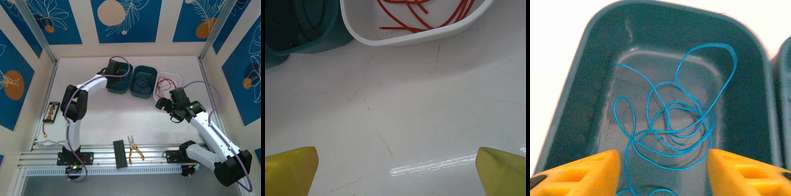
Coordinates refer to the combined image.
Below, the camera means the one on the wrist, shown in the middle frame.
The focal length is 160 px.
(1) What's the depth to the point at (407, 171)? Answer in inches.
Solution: 9.5 in.
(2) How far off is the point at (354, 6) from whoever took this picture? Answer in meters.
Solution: 0.196 m.
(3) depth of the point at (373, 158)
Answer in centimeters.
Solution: 26.6 cm.
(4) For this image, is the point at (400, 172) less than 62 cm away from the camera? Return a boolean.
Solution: True
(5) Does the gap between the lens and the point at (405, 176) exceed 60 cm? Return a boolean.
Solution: False
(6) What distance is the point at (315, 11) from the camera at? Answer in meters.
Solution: 0.279 m.
